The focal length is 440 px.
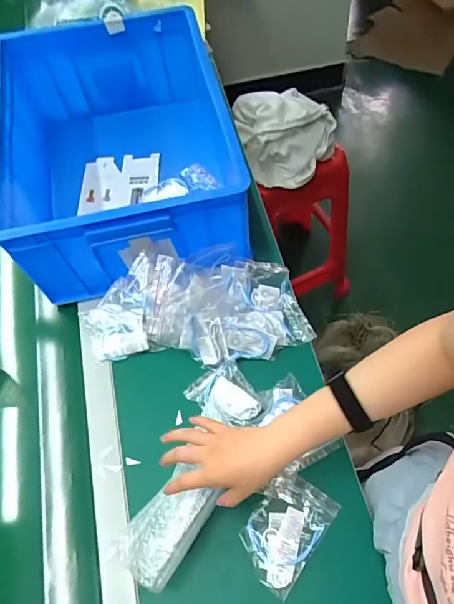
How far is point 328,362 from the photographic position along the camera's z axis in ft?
4.24

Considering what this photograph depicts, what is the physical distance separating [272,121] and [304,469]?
821mm

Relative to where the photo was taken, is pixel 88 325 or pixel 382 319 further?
pixel 382 319

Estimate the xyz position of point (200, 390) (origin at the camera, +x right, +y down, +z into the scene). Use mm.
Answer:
(-35, 132, 619)

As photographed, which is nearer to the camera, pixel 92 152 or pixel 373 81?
pixel 92 152

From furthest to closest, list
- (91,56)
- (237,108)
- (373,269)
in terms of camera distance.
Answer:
(373,269)
(237,108)
(91,56)

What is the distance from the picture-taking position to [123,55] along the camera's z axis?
903 millimetres

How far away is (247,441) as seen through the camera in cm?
43.9

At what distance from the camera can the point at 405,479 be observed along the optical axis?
1.422ft

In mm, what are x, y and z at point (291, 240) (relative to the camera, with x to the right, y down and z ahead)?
(283, -240, 1869)

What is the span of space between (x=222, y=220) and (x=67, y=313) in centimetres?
30.6

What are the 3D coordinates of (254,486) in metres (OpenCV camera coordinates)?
(0.029, 0.194, 0.429)

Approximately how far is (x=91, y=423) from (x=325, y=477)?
0.35 m

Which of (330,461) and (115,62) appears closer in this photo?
(330,461)

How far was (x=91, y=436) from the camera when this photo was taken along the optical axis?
632 millimetres

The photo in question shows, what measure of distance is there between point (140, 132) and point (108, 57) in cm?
13.7

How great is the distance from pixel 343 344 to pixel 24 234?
97.1 centimetres

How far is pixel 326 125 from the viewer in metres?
1.12

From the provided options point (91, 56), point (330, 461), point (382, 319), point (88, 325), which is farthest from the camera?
point (382, 319)

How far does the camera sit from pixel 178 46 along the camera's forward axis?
0.90 meters

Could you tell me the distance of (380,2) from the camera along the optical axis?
2.27 m

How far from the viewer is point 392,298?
2168 mm

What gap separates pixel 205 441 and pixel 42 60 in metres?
0.76
